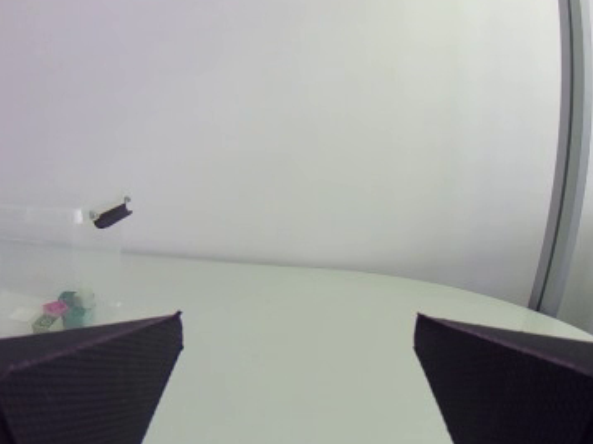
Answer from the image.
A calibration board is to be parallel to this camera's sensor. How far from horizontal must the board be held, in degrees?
79°
